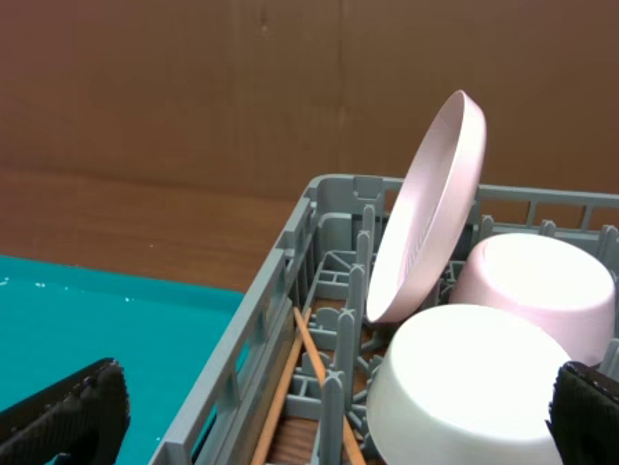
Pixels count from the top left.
How far must I translate sideways so my jaws align with the teal tray at <13, 319>? Measure in cm.
Answer: left 28.9
Is the fingertip distance to the wooden chopstick at <264, 444> shorter than 10 cm? Reply YES or NO.
Answer: NO
Would the hand remain short of the teal tray at <13, 319> following a 16 cm forward move along its axis? Reply YES or NO.
Answer: YES
